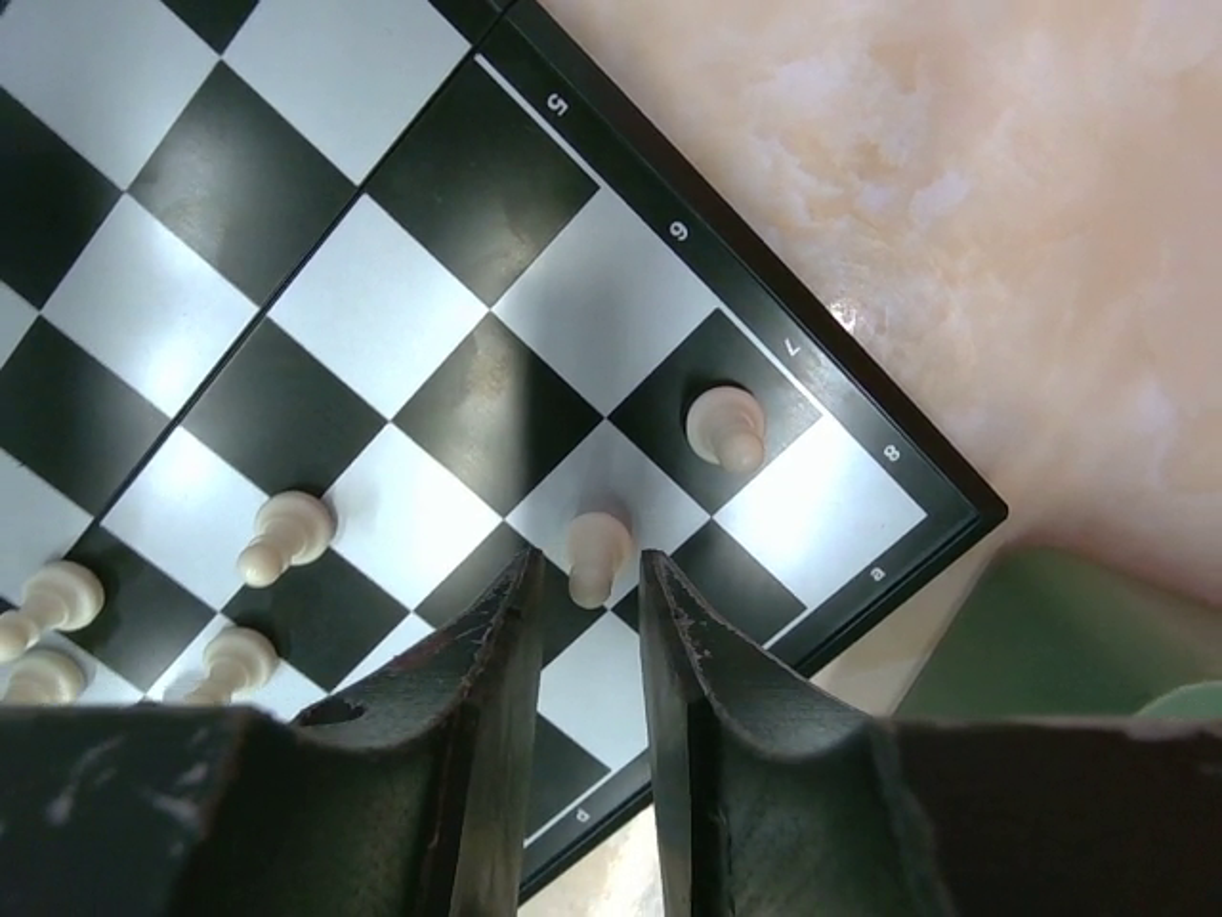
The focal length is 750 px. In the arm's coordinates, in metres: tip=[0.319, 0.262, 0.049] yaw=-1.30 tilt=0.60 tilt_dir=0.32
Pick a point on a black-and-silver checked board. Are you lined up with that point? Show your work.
Black-and-silver checked board: at (367, 253)
Where the gripper would land, going straight down: (592, 566)
Offset right in the image ≈ -0.045 m
Offset up in the image ≈ 0.059 m
Image right, in the arm's axes = (cos(yaw), sin(yaw)) = (cos(-1.30), sin(-1.30)) = (0.267, -0.964)
Image up, in the arm's axes = (-sin(yaw), cos(yaw)) = (0.964, 0.267)
Move = offset right × image right + offset up × image up = -0.045 × (0.267, -0.964) + 0.059 × (0.964, 0.267) = (0.045, 0.059) m
Goal = tip + move = (0.319, 0.262) + (0.045, 0.059) = (0.364, 0.321) m
Length of the move = √(0.045² + 0.059²) = 0.074 m
Lined up (within 0.02 m)? 0.074 ≥ 0.02, so no
